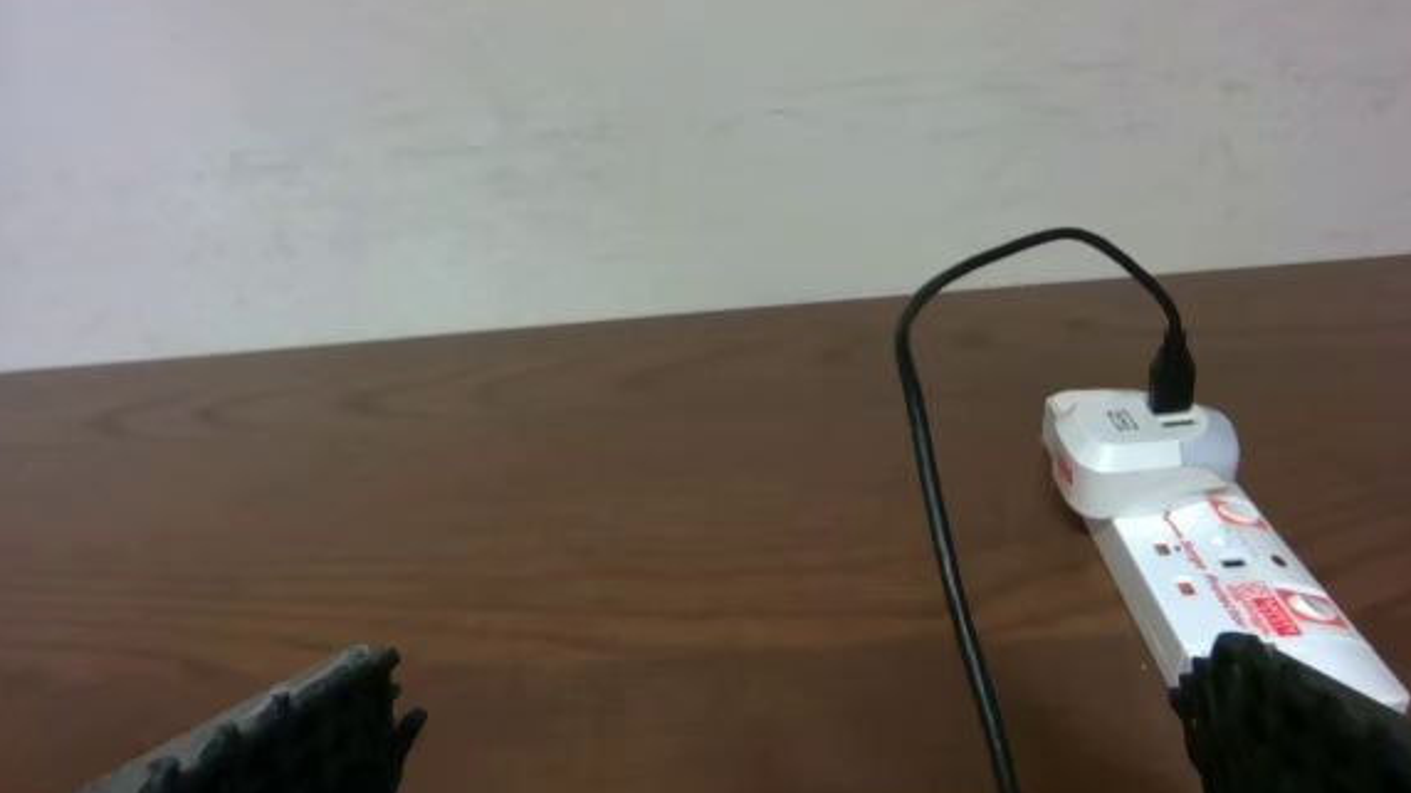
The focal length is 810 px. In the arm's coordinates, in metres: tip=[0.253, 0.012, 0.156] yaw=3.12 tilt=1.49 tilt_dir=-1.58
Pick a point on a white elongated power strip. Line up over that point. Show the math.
White elongated power strip: pixel (1214, 579)
Spot straight below the gripper: below the image
Gap right in the image ~ 0.145 m
Gap up in the image ~ 0.162 m
Image right, in the arm's axes = (cos(yaw), sin(yaw)) = (cos(3.12), sin(3.12)) = (-1.000, 0.022)
Image up, in the arm's axes = (-sin(yaw), cos(yaw)) = (-0.022, -1.000)
Move = gap right * image right + gap up * image up = 0.145 * (-1.000, 0.022) + 0.162 * (-0.022, -1.000) = (-0.149, -0.159) m
Goal = tip + move = (0.253, 0.012) + (-0.149, -0.159) = (0.104, -0.147) m
Length of the move = sqrt((-0.149)**2 + (-0.159)**2) = 0.218 m
Lined up already (within 0.02 m)? 0.218 >= 0.02, so no
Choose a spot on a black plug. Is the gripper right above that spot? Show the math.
Black plug: pixel (1170, 394)
Spot straight below the gripper: below the image
Gap right in the image ~ 0.152 m
Gap up in the image ~ 0.231 m
Image right, in the arm's axes = (cos(yaw), sin(yaw)) = (cos(3.12), sin(3.12)) = (-1.000, 0.022)
Image up, in the arm's axes = (-sin(yaw), cos(yaw)) = (-0.022, -1.000)
Move = gap right * image right + gap up * image up = 0.152 * (-1.000, 0.022) + 0.231 * (-0.022, -1.000) = (-0.157, -0.228) m
Goal = tip + move = (0.253, 0.012) + (-0.157, -0.228) = (0.096, -0.216) m
Length of the move = sqrt((-0.157)**2 + (-0.228)**2) = 0.277 m
Lined up (within 0.02 m)? 0.277 >= 0.02, so no
